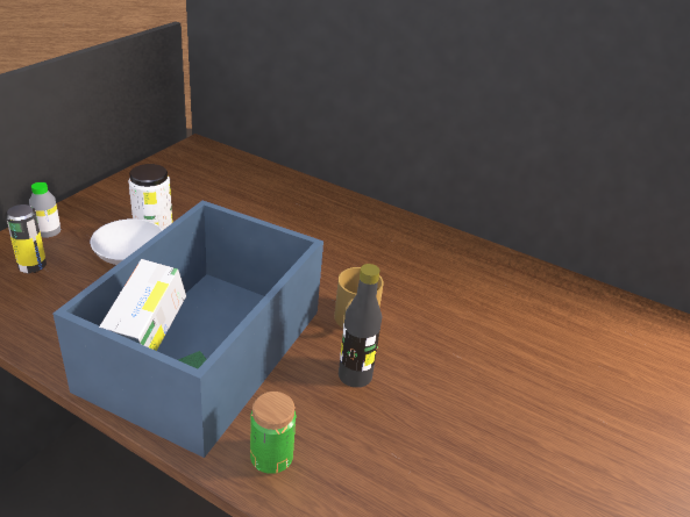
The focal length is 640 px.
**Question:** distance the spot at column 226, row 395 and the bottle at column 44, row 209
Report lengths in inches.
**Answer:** 25.8

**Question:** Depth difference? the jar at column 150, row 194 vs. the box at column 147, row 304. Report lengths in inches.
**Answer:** 15.7

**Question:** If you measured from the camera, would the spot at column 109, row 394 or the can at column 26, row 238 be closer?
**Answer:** spot at column 109, row 394

